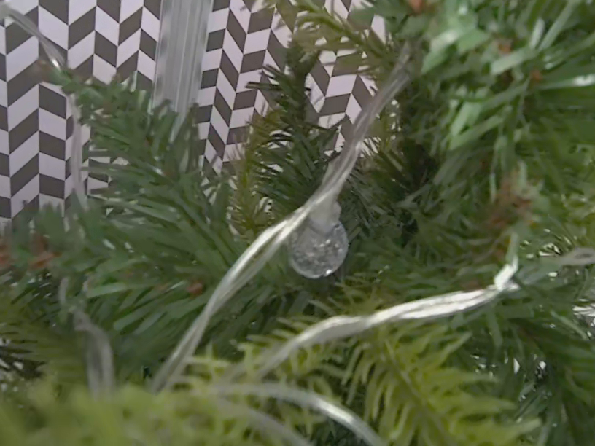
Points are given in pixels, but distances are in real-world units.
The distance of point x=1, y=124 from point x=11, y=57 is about 4.9 cm.
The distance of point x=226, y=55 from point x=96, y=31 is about 13.5 cm.
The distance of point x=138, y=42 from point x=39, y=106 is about 10.7 cm.
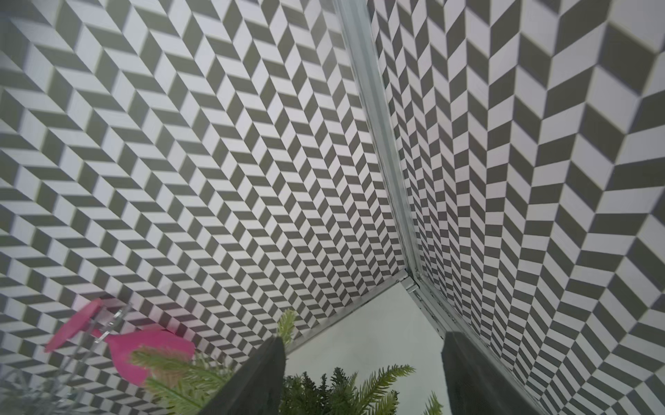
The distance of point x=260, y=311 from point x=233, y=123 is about 38.3 cm.
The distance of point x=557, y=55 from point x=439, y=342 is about 51.1 cm.
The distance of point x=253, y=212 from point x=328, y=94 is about 22.0 cm.
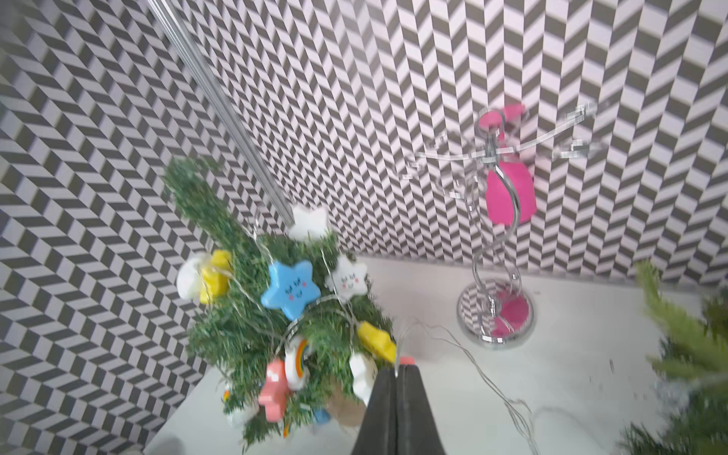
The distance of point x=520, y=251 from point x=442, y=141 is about 27.9 cm.
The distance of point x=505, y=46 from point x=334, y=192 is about 46.2 cm.
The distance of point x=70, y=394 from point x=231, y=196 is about 51.1 cm.
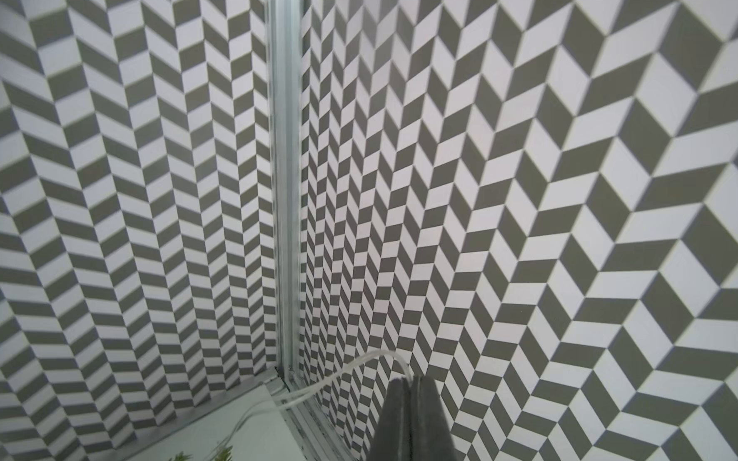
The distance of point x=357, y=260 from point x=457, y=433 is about 22.0 cm.
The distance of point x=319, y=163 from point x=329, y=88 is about 9.4 cm.
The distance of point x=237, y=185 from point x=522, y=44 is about 36.1 cm.
